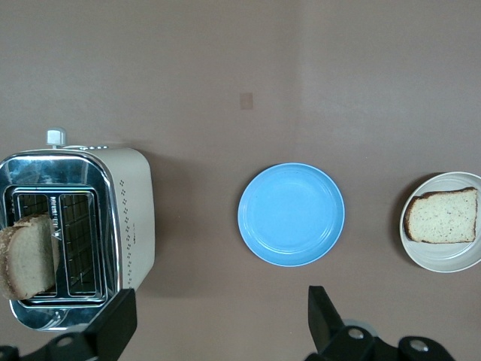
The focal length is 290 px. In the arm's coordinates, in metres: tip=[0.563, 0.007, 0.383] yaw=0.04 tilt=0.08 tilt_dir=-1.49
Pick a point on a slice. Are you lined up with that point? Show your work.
Slice: pixel (30, 256)
Going straight down, the gripper lands at: (236, 182)
Gap right in the picture ≈ -0.258 m
Gap up in the picture ≈ -0.058 m
Picture right, in the arm's axes = (cos(yaw), sin(yaw)) = (cos(0.04), sin(0.04)) = (0.999, 0.040)
Picture up, in the arm's axes = (-sin(yaw), cos(yaw)) = (-0.040, 0.999)
Move = gap right × picture right + gap up × picture up = -0.258 × (0.999, 0.040) + (-0.058) × (-0.040, 0.999) = (-0.255, -0.068) m
Target = tip + move = (0.563, 0.007) + (-0.255, -0.068) = (0.308, -0.061) m
Distance to move = √((-0.255)² + (-0.068)²) = 0.264 m
Lined up (within 0.02 m)? 0.264 ≥ 0.02, so no
